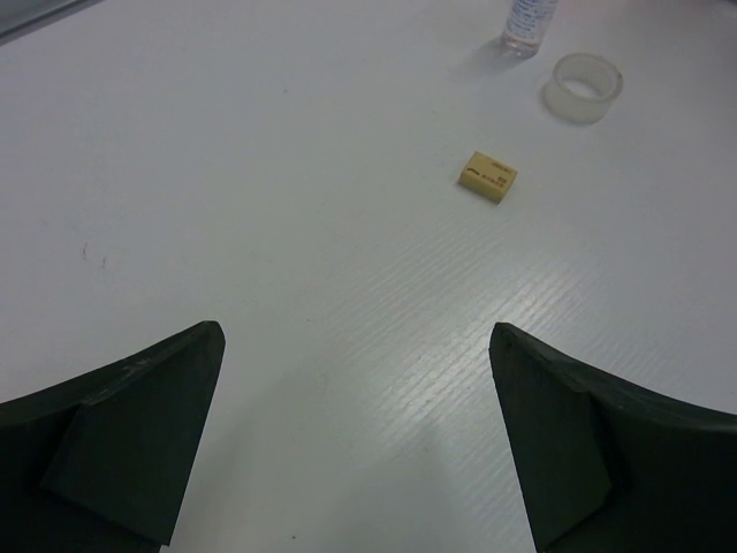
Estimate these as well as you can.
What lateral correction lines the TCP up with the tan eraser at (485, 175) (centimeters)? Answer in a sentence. I need to move sideways to line up with the tan eraser at (485, 175), and the move is 8.0 cm to the right.
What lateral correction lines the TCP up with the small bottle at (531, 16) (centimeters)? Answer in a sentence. I need to move sideways to line up with the small bottle at (531, 16), and the move is 12.3 cm to the right.
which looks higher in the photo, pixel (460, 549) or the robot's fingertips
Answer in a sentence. In the photo, the robot's fingertips appear higher than pixel (460, 549).
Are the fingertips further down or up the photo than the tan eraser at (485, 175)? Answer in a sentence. In the photo, the fingertips appear further down.
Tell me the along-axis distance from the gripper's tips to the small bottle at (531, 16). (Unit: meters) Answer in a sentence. The approach-axis offset between the TCP and the small bottle at (531, 16) is 0.275 m.
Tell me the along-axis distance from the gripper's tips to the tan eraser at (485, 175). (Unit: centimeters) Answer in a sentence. Depth-wise, along the approach, the tan eraser at (485, 175) lies in front of the fingers by 15.9 cm.
